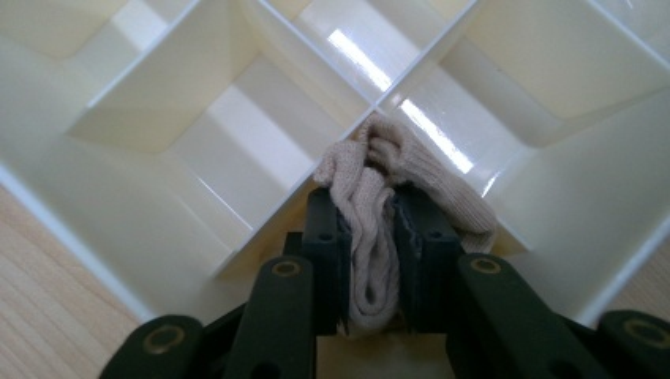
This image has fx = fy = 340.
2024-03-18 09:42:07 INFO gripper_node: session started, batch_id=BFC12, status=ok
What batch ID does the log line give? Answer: The batch ID in the log line is BFC12.
Tell me the distance between the camera and the divider at x=239, y=119. I need it in centimetres. Answer: 14.0cm
Am I right that pixel x=533, y=71 is closer to the camera than pixel x=500, y=278, or not? Answer yes or no. Answer: no
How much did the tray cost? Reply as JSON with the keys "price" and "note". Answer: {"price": null, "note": "The photo doesn't show what the tray cost."}
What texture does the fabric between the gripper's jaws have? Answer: A ribbed knit
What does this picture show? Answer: A black robot gripper holds a folded beige knitted fabric item over a cream-coloured tray split into compartments.
